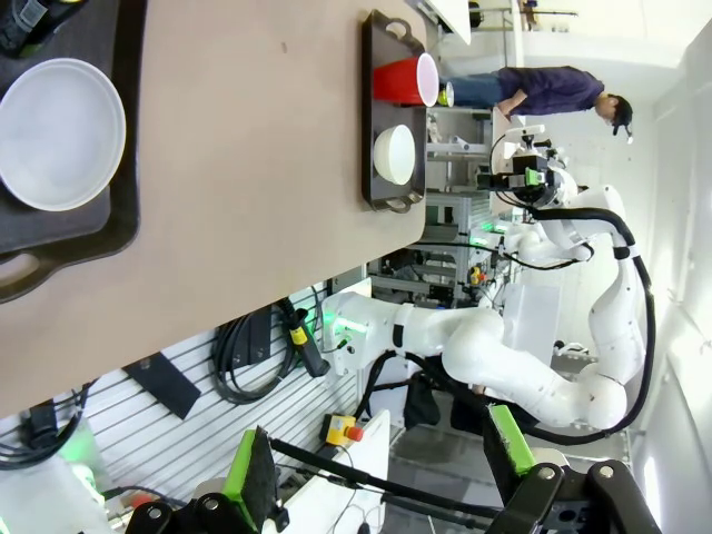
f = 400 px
Compute the depth of the point at <137, 114> in camera coordinates. I need it in inches. Digits only.
12.0
Roughly how much farther back than the point at <85, 25> is the point at <348, 170>? I need it in inches. Digits only.
20.0
Am I right that the point at <36, 105> is closer to the camera than the point at <218, 53>, or not? Answer yes or no.
Yes.
